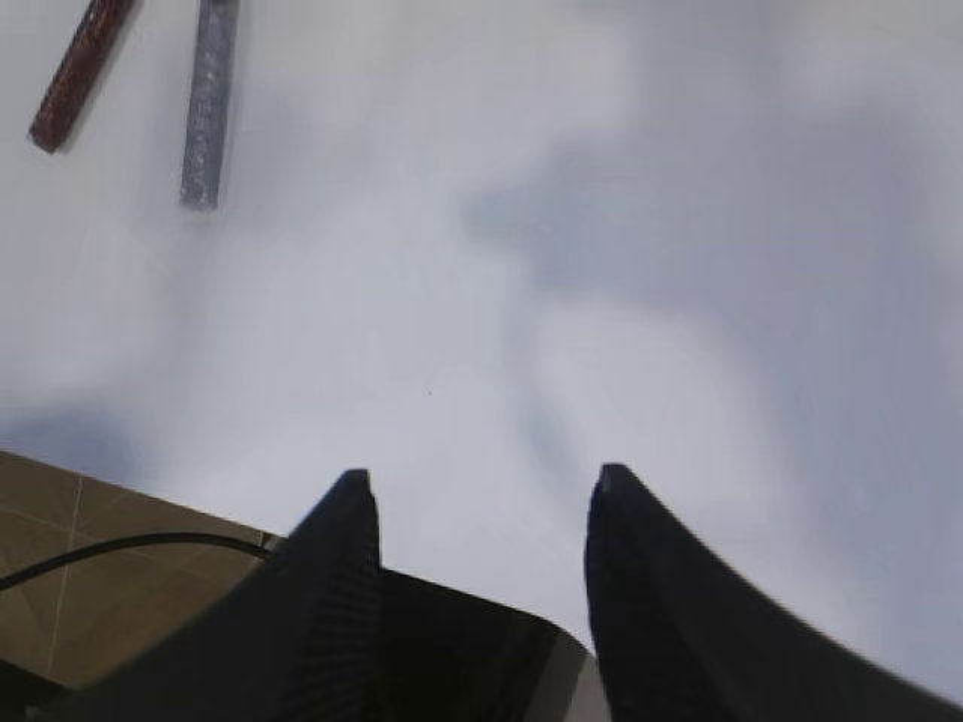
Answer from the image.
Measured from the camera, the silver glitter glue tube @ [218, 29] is 348mm away.
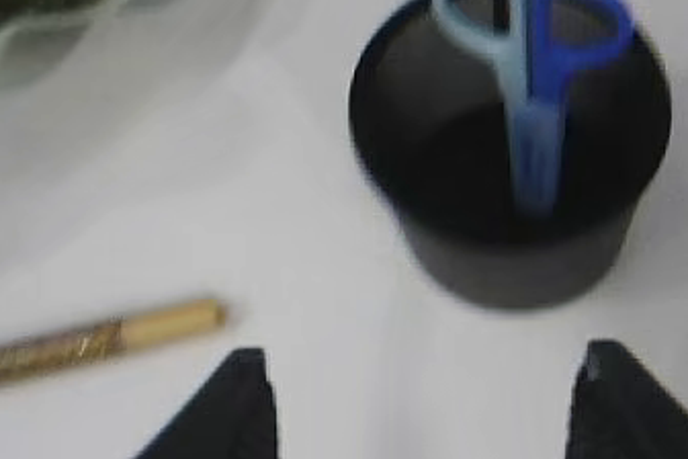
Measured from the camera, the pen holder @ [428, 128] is 345mm away.
